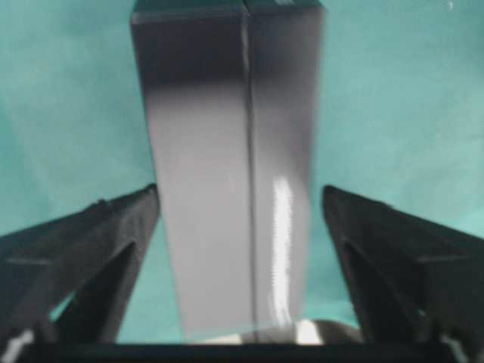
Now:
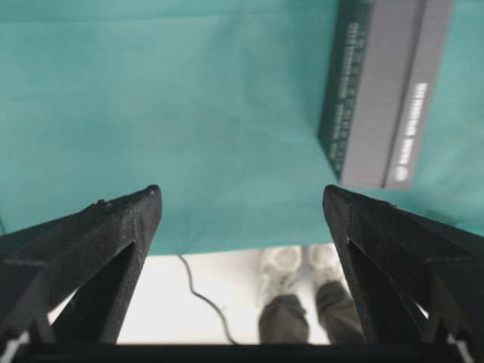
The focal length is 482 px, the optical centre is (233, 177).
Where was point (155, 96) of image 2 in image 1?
out of view
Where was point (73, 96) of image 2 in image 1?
out of view
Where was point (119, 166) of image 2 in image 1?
out of view
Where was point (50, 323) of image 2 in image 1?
on the gripper
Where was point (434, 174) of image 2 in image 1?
hidden
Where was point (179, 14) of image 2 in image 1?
out of view
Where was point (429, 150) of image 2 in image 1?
hidden
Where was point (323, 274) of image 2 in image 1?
hidden
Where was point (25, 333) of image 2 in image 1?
on the gripper
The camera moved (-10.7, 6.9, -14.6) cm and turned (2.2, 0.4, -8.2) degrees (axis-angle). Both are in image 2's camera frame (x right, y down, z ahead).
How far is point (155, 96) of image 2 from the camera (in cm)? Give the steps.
Match in image 1: out of view, so can't triangulate
Depth by eye ≈ 41.6 cm
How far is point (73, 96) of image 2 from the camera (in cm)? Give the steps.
Match in image 1: out of view, so can't triangulate
Depth by eye ≈ 41.2 cm
